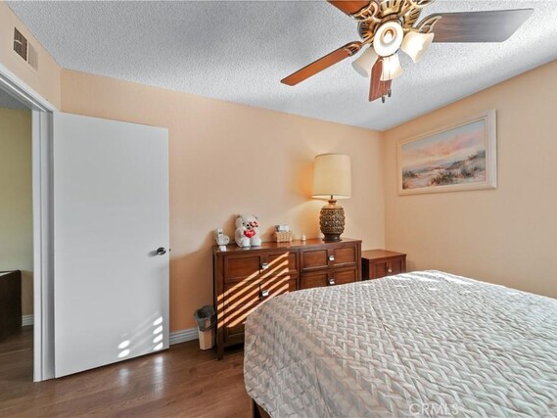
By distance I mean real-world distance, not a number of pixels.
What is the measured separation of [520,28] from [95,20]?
2666mm

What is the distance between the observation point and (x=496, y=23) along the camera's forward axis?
3.39 ft

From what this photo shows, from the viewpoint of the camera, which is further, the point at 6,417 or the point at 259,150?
the point at 259,150

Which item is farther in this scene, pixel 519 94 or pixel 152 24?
pixel 519 94

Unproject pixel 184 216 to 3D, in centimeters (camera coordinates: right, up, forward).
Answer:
(-91, -8, 236)

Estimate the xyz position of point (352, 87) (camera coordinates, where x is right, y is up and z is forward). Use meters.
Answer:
(0.71, 1.14, 2.18)

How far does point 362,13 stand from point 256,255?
181 cm

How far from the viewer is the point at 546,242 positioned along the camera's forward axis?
69.0 inches

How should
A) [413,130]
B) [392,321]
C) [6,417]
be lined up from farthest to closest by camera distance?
[413,130], [6,417], [392,321]

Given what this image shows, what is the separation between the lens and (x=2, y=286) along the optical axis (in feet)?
8.09

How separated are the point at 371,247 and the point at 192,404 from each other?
264 cm

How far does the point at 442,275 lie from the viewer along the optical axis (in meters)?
1.67

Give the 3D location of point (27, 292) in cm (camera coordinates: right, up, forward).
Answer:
(-272, -91, 273)

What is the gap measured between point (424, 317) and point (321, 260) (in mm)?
1365

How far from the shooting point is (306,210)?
2.90 meters

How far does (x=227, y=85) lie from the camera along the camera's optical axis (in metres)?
2.20

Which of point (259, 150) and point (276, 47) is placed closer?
point (276, 47)

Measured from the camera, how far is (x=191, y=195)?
239 cm

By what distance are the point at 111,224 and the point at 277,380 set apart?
177 centimetres

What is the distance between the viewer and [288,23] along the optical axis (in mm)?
1457

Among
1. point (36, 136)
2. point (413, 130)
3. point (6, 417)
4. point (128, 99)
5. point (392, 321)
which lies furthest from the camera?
point (413, 130)

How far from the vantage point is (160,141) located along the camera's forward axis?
2181 millimetres

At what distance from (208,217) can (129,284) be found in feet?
2.83
